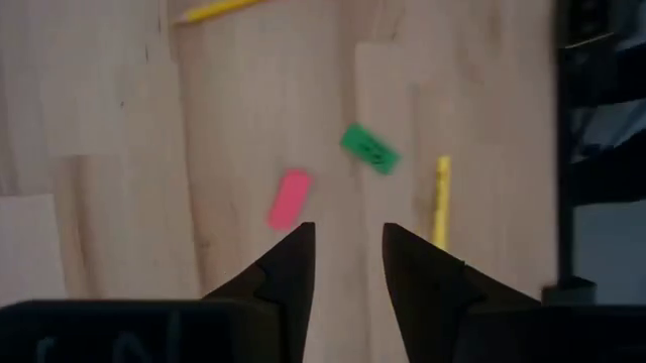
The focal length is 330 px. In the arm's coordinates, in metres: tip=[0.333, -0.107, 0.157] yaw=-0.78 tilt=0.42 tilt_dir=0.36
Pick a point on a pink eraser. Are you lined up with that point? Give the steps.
Pink eraser: pixel (297, 180)
Spot straight below the gripper: (303, 214)
Gap right in the picture ≈ -0.006 m
Gap up in the picture ≈ 0.026 m
Picture right, in the arm's axes = (cos(yaw), sin(yaw)) = (cos(-0.78), sin(-0.78)) = (0.711, -0.703)
Picture up, in the arm's axes = (-sin(yaw), cos(yaw)) = (0.703, 0.711)
Move = gap right · picture right + gap up · picture up = -0.006 · (0.711, -0.703) + 0.026 · (0.703, 0.711) = (0.014, 0.023) m
New position = tip + move = (0.333, -0.107) + (0.014, 0.023) = (0.347, -0.084) m
Distance to move = √(0.014² + 0.023²) = 0.027 m
Lined up (within 0.02 m)? 0.027 ≥ 0.02, so no
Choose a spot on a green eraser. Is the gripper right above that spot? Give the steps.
Green eraser: pixel (359, 141)
Spot straight below the gripper: (303, 214)
Gap right in the picture ≈ 0.046 m
Gap up in the picture ≈ 0.058 m
Picture right, in the arm's axes = (cos(yaw), sin(yaw)) = (cos(-0.78), sin(-0.78)) = (0.711, -0.703)
Picture up, in the arm's axes = (-sin(yaw), cos(yaw)) = (0.703, 0.711)
Move = gap right · picture right + gap up · picture up = 0.046 · (0.711, -0.703) + 0.058 · (0.703, 0.711) = (0.073, 0.009) m
New position = tip + move = (0.333, -0.107) + (0.073, 0.009) = (0.406, -0.098) m
Distance to move = √(0.073² + 0.009²) = 0.074 m
Lined up (within 0.02 m)? 0.074 ≥ 0.02, so no
